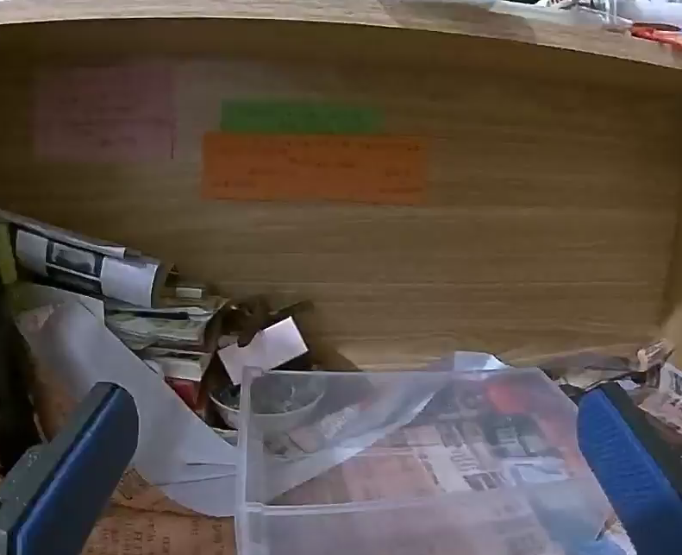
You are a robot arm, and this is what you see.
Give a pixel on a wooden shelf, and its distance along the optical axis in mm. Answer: <323, 14>, 241mm
